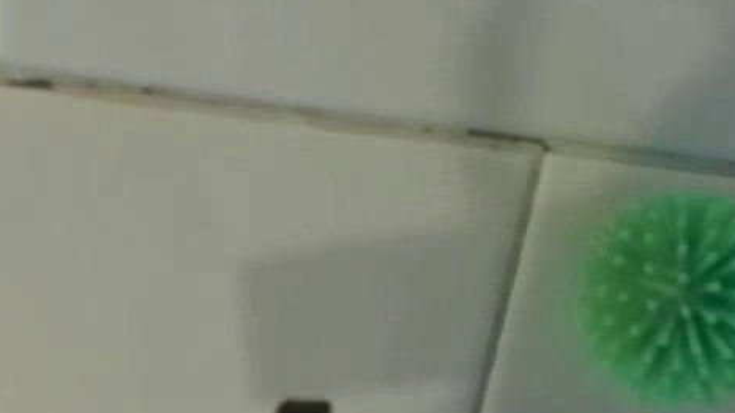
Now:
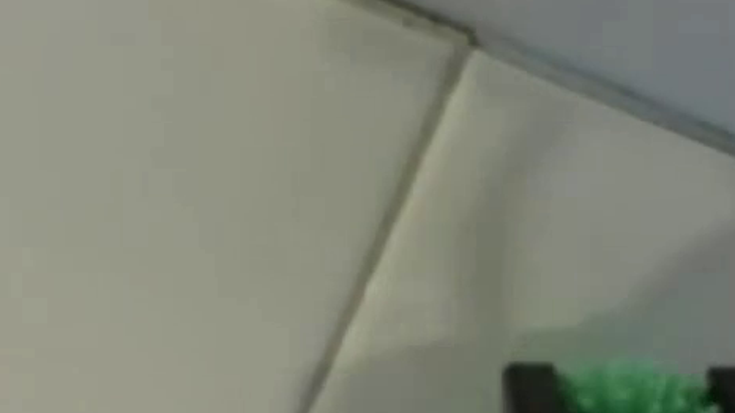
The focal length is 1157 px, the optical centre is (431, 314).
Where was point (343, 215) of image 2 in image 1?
[470, 295]
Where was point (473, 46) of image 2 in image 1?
[546, 151]
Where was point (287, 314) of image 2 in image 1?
[441, 377]
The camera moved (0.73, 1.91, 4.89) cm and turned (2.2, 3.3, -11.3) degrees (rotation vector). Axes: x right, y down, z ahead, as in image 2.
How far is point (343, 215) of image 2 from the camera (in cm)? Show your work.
Match in image 1: (470, 295)
Lens distortion: small
Without the rotation = (470, 295) rotated by (-2.2, -3.3, 11.3) degrees = (402, 341)
Disparity in y = 341 - 215 = 126 px
Pixels from centre = 341 - 314 = 27 px
Depth = (focal length × move down - pixels from centre × move ahead) / disparity = (1157 × 1.91 - 27 × 4.89) / 126 = (2209.87 - 132.03) / 126 = 2077.84 / 126 = 16.5 cm
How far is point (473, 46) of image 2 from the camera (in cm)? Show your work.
Match in image 1: (546, 151)
Lens distortion: small
Without the rotation = (546, 151) rotated by (-2.2, -3.3, 11.3) degrees = (504, 215)
Disparity in y = 215 - 46 = 169 px
Pixels from centre = 215 - 314 = -99 px
Depth = (focal length × move down - pixels from centre × move ahead) / disparity = (1157 × 1.91 - (-99) × 4.89) / 169 = (2209.87 - (-484.11)) / 169 = 2693.98 / 169 = 15.9 cm
